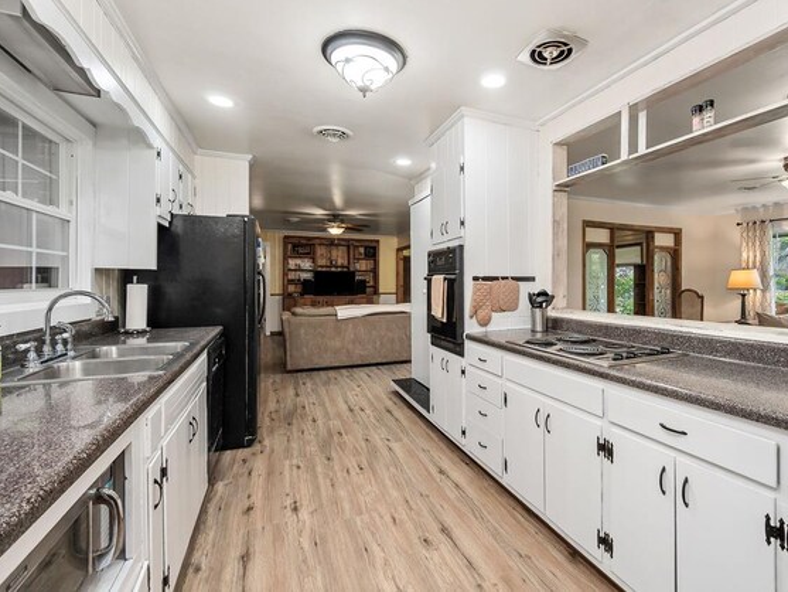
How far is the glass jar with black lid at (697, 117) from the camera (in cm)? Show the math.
Opposite edges: (697, 104), (697, 131)
True span ≈ 13.4 cm
Apparent span = 131 - 104 = 27 px
Focal length ≈ 390 px
Depth = focal length · true span / apparent span = 390 · 13.4 / 27 = 193.6 cm
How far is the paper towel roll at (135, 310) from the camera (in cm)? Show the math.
Opposite edges: (136, 283), (136, 331)
True span ≈ 31.1 cm
Apparent span = 331 - 283 = 48 px
Depth = focal length · true span / apparent span = 390 · 31.1 / 48 = 252.7 cm
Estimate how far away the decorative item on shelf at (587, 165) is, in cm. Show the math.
Opposite edges: (567, 171), (608, 157)
True span ≈ 29.0 cm
Apparent span = √((608 - 567)² + (171 - 157)²) = 43 px
Depth = focal length · true span / apparent span = 390 · 29.0 / 43 = 263.0 cm
